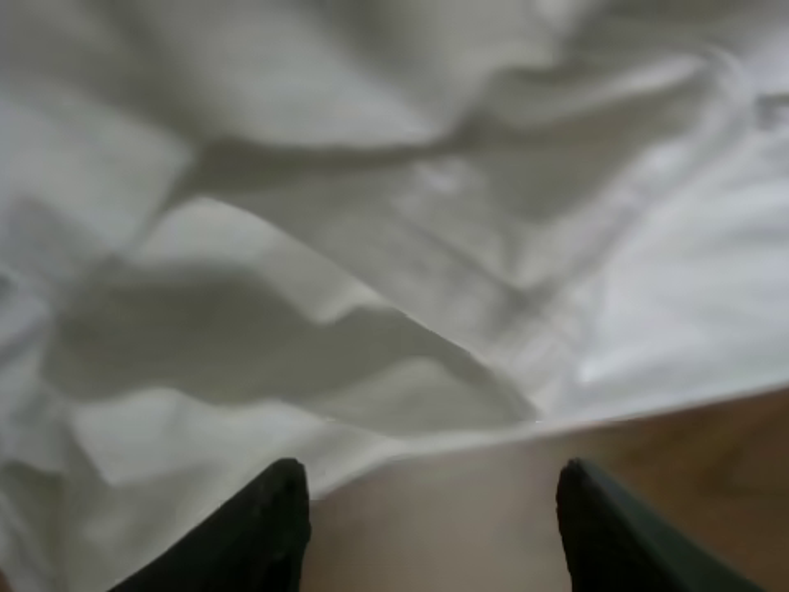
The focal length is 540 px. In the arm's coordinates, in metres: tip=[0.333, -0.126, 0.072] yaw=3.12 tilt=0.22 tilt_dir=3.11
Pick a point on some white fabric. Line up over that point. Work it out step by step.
White fabric: pixel (385, 229)
Spot straight below the gripper: (377, 300)
Offset right in the image ≈ 0.003 m
Offset up in the image ≈ 0.022 m
Image right, in the arm's axes = (cos(yaw), sin(yaw)) = (cos(3.12), sin(3.12)) = (-1.000, 0.022)
Image up, in the arm's axes = (-sin(yaw), cos(yaw)) = (-0.022, -1.000)
Move = offset right · image right + offset up · image up = 0.003 · (-1.000, 0.022) + 0.022 · (-0.022, -1.000) = (-0.003, -0.022) m
Target = tip + move = (0.333, -0.126) + (-0.003, -0.022) = (0.330, -0.148) m
Distance to move = √((-0.003)² + (-0.022)²) = 0.022 m
Already lined up (within 0.02 m)? 0.022 ≥ 0.02, so no
